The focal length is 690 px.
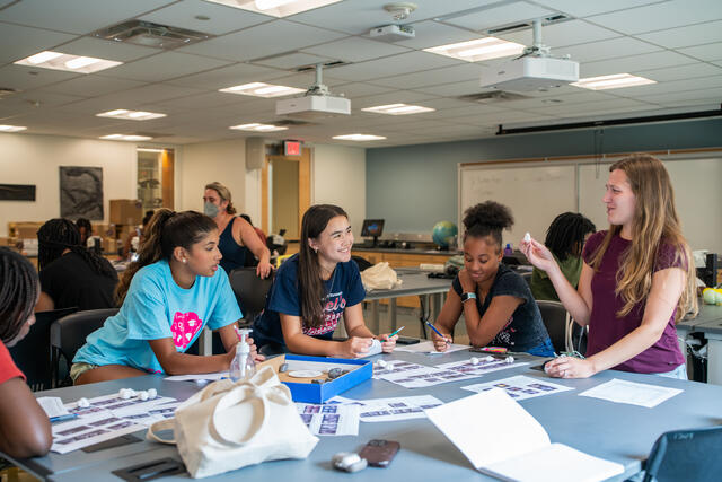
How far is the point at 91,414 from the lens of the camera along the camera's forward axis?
1.80 m

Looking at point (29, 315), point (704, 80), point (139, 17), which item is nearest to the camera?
point (29, 315)

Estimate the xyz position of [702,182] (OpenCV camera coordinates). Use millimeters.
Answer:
(3920, -674, 7883)

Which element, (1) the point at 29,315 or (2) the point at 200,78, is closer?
(1) the point at 29,315

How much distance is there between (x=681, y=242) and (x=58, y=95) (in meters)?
6.05

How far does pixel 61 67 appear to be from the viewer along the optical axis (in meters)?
5.43

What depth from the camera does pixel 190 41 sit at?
458 cm

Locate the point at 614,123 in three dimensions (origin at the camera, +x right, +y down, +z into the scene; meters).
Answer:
(3.09, -1.43, 8.37)

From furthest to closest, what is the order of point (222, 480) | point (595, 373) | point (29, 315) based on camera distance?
point (595, 373) > point (29, 315) > point (222, 480)

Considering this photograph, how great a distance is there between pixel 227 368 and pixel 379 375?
505mm

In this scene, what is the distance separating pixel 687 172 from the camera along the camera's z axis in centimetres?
797

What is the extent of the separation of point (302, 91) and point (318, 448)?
5.37 m

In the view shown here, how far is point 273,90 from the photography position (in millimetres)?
6535

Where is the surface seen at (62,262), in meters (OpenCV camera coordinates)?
(-1.63, 0.12, 3.74)

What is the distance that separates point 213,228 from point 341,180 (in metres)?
8.88

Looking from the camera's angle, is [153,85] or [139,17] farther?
[153,85]

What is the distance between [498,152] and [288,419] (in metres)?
8.99

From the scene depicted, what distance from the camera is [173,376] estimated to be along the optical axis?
2.24 meters

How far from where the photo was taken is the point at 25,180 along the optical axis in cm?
957

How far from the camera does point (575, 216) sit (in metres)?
4.25

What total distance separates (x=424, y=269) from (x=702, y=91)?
3197mm

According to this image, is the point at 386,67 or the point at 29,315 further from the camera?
the point at 386,67

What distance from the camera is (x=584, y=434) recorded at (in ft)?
5.43
